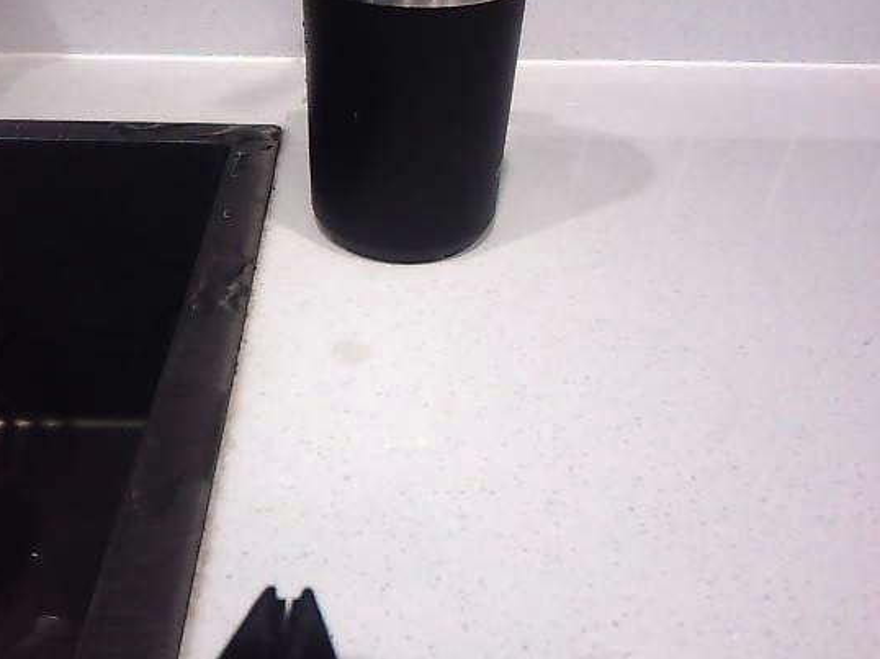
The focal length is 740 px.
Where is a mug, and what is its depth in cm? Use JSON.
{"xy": [414, 94], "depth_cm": 27.0}
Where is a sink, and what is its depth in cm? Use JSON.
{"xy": [30, 349], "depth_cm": 47.0}
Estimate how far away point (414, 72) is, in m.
0.27
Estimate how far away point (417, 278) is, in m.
0.31
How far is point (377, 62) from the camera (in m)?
0.27
